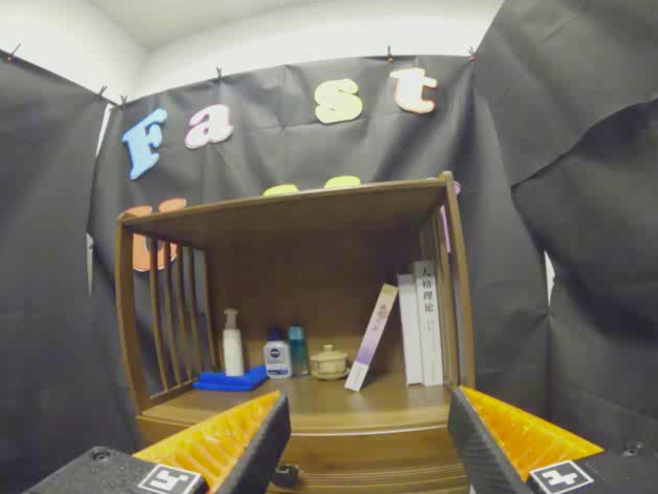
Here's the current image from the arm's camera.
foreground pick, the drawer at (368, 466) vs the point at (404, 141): the drawer at (368, 466)
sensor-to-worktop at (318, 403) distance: 0.54 m
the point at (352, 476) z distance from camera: 0.38 m
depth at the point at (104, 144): 1.32 m
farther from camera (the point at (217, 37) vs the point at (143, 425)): the point at (217, 37)
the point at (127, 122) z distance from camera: 1.36 m
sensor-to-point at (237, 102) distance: 1.34 m
